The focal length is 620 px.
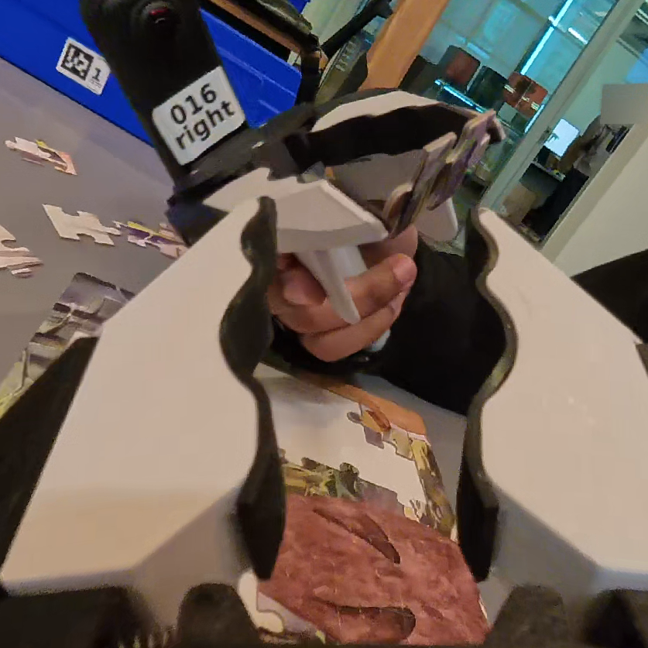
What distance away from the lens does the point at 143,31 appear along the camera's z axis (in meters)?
0.252

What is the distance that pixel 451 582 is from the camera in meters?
0.285

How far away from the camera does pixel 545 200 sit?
13.889 ft

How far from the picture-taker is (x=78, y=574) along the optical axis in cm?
6.8

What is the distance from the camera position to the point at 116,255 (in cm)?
36.8

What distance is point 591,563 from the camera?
0.210ft

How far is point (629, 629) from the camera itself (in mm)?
62

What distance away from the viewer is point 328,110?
0.848 feet

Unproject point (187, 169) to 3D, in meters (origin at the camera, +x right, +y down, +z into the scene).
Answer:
(-0.062, -0.074, 0.292)

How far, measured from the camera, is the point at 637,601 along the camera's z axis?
61mm
